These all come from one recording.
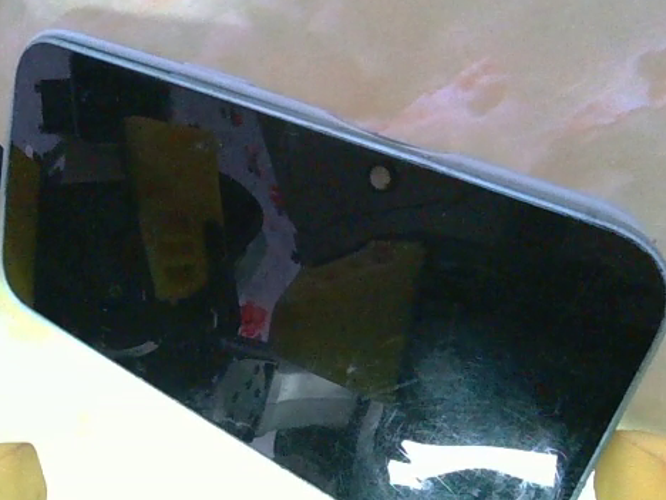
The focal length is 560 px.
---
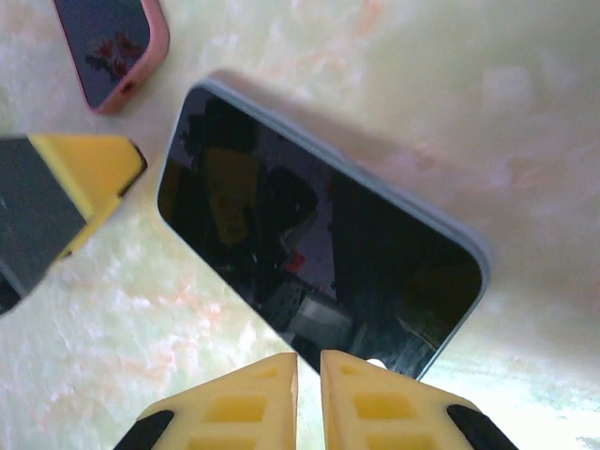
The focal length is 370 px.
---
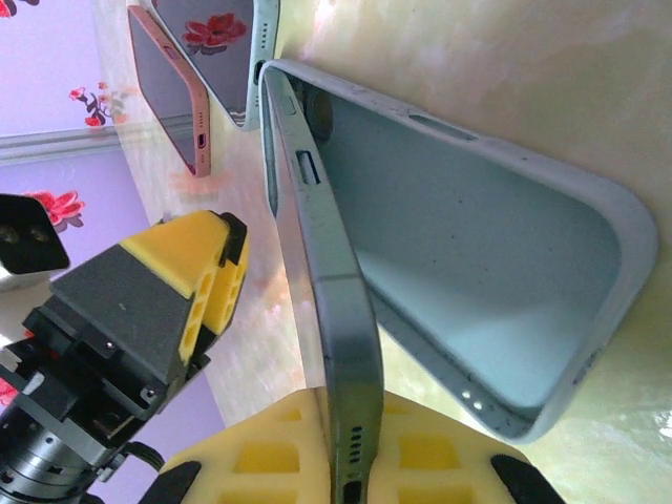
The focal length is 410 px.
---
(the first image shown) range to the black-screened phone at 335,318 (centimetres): 11.1
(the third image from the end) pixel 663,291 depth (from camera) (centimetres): 8.7
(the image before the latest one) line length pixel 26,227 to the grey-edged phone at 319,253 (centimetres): 10.6
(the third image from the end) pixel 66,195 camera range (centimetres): 13.5
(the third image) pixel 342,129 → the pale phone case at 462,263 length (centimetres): 6.3
